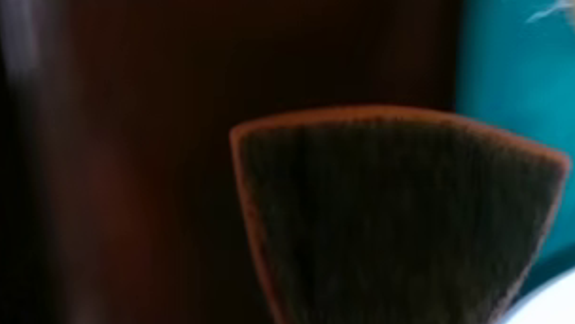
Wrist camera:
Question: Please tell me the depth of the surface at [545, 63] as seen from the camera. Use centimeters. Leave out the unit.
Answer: 21.5

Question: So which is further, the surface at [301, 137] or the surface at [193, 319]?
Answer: surface at [193, 319]

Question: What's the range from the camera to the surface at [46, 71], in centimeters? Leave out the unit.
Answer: 27.1

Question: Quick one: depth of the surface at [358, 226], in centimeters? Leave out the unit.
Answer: 8.6

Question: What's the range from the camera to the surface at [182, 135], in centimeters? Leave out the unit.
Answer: 26.3

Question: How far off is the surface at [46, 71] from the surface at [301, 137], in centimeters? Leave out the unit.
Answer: 20.6

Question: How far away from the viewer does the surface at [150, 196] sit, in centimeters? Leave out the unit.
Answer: 27.5

